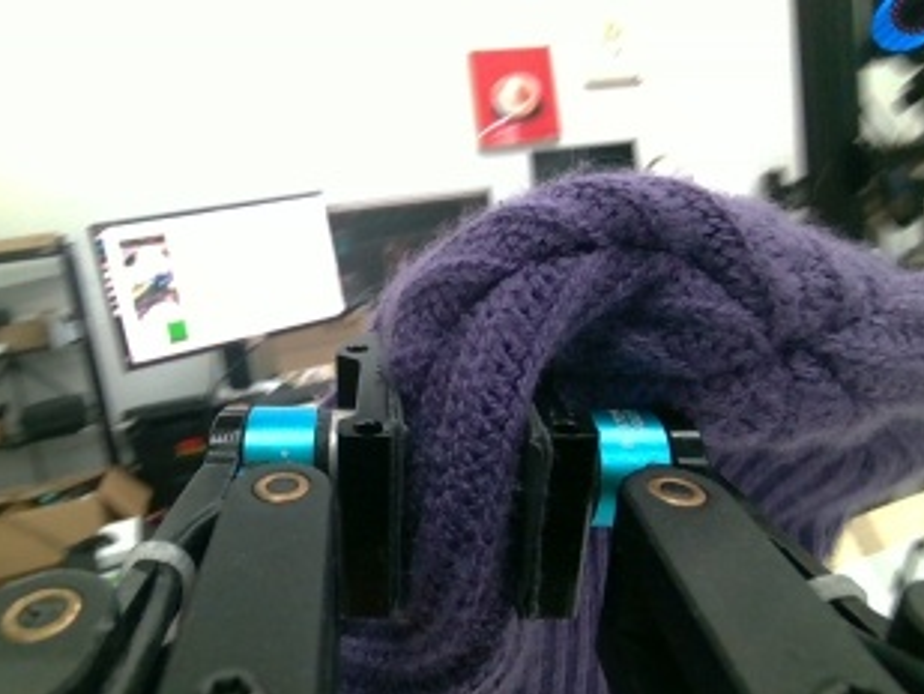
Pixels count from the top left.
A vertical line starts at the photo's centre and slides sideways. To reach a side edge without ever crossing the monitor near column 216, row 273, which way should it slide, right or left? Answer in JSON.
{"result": "right"}

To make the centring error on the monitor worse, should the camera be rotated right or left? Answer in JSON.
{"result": "right"}

